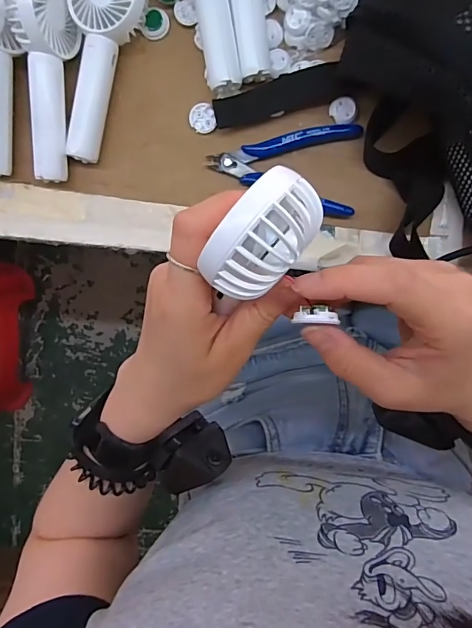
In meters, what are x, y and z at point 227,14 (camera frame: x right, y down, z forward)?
(-0.006, -0.220, 0.319)

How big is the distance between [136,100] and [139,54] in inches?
1.38

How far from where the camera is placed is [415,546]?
23.2 cm

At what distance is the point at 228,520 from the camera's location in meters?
0.248

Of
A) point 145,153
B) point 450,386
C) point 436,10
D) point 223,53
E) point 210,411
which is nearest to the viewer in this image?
point 450,386

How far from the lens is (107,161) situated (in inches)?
13.99

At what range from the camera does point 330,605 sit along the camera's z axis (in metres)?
0.212

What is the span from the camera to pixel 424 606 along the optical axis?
0.206 metres

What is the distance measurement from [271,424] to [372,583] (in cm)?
18.5

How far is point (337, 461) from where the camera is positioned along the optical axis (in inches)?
14.74

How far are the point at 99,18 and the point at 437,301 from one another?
315 mm

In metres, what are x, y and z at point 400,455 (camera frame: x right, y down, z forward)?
(0.144, 0.124, 0.381)

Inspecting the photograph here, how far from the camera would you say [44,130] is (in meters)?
0.336

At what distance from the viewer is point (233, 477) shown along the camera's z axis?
286mm

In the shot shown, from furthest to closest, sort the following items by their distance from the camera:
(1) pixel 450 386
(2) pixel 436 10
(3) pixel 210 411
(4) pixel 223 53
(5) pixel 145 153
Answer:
(3) pixel 210 411, (5) pixel 145 153, (4) pixel 223 53, (2) pixel 436 10, (1) pixel 450 386

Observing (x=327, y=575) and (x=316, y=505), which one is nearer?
(x=327, y=575)

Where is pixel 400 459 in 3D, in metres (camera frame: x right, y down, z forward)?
(0.144, 0.127, 0.381)

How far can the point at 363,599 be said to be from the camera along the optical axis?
0.213 m

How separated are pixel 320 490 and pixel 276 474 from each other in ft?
0.096

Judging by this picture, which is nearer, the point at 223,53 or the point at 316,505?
the point at 316,505

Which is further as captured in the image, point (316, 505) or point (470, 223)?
point (470, 223)

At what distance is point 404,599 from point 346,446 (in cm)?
17.1

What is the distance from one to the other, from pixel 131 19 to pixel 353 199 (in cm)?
21.3
